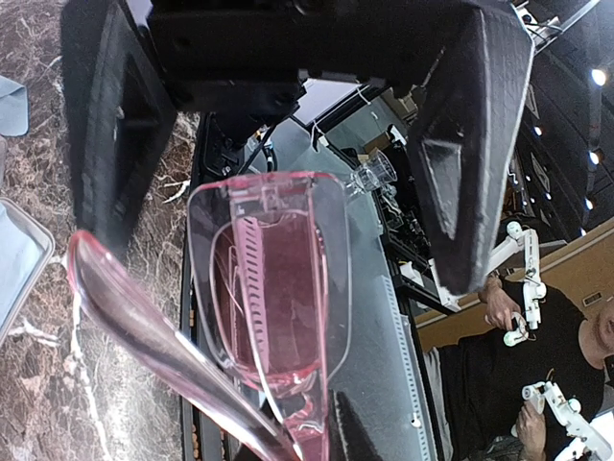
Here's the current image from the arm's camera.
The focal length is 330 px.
Input: What's the spatial distance between the sunglasses @ x=277, y=288 and the spot at pixel x=26, y=370? Tell me briefly.
Output: distance from the sunglasses @ x=277, y=288 to the spot at pixel x=26, y=370 is roughly 0.216 meters
Input: What's the spatial distance between the spot at pixel x=268, y=147 and the spot at pixel x=389, y=363? Tell me briefly.
Output: distance from the spot at pixel x=268, y=147 to the spot at pixel x=389, y=363 is roughly 0.426 meters
Input: What's the spatial distance between the spot at pixel x=466, y=383 and the spot at pixel x=356, y=337? Tell me briefly.
Output: distance from the spot at pixel x=466, y=383 to the spot at pixel x=356, y=337 is roughly 0.528 meters
